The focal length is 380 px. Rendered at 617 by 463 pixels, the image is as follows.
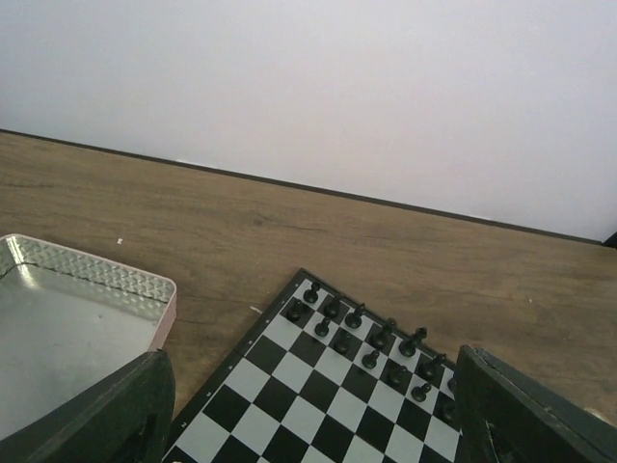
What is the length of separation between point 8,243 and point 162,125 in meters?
0.271

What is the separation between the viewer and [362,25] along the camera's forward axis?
0.478 meters

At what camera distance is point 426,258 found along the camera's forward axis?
581 millimetres

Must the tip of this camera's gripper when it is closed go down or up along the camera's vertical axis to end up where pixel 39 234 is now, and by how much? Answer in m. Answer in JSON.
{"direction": "up", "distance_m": 0.035}

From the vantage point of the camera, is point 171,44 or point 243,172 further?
point 243,172

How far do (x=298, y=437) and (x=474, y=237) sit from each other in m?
0.470

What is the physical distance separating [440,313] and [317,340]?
7.67 inches

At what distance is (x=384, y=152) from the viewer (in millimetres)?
618

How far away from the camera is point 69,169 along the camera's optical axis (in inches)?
19.84

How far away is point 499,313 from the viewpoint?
539 mm

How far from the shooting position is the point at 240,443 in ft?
1.040

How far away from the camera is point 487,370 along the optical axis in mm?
78

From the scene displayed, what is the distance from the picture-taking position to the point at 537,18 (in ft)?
1.593

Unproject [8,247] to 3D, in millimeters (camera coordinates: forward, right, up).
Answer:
(360, -293, -12)

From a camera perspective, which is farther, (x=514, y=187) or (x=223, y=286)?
(x=514, y=187)

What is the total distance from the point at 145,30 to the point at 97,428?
52.2 centimetres

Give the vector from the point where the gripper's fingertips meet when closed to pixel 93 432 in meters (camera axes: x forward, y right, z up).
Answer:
(-0.032, -0.037, 0.001)

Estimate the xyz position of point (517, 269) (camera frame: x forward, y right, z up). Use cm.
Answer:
(62.3, 34.0, -5.8)

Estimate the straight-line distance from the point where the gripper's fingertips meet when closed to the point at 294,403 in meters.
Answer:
0.287

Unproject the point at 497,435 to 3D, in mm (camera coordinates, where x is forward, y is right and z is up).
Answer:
(77, 38, -41)

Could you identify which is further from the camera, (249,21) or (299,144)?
(299,144)

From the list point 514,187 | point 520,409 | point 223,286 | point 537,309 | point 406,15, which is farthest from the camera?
point 514,187

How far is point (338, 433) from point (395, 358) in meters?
0.111

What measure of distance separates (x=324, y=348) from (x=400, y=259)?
214mm

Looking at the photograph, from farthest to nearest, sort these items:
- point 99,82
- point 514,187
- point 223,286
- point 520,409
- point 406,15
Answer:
point 514,187 > point 99,82 > point 406,15 > point 223,286 > point 520,409

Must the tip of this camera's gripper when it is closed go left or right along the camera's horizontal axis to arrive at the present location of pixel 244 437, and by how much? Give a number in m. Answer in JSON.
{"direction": "left", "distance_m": 0.059}

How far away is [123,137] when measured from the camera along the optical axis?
1.861 ft
